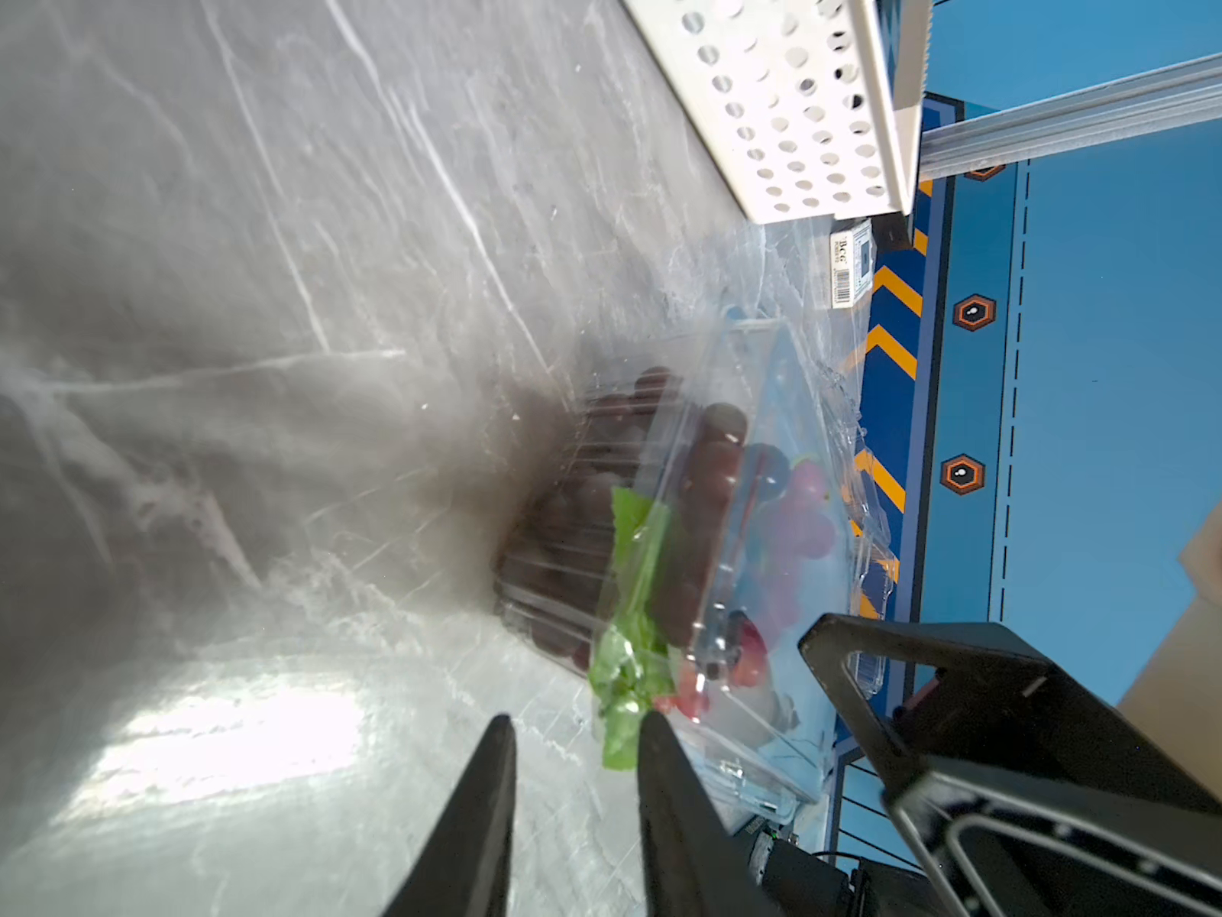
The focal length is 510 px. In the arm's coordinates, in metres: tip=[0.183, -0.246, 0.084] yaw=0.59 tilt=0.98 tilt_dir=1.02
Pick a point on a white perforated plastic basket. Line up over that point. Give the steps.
White perforated plastic basket: at (777, 68)
Where the gripper would land: (377, 640)
Offset right in the picture ≈ 0.151 m
Offset up in the picture ≈ 0.179 m
Picture right, in the arm's axes = (cos(yaw), sin(yaw)) = (cos(0.59), sin(0.59)) = (0.831, 0.556)
Picture up, in the arm's axes = (-sin(yaw), cos(yaw)) = (-0.556, 0.831)
Move = offset right × picture right + offset up × picture up = 0.151 × (0.831, 0.556) + 0.179 × (-0.556, 0.831) = (0.026, 0.233) m
New position = tip + move = (0.183, -0.246) + (0.026, 0.233) = (0.209, -0.013) m
Distance to move = √(0.026² + 0.233²) = 0.234 m
Lined up before moving (within 0.02 m)? 0.234 ≥ 0.02, so no
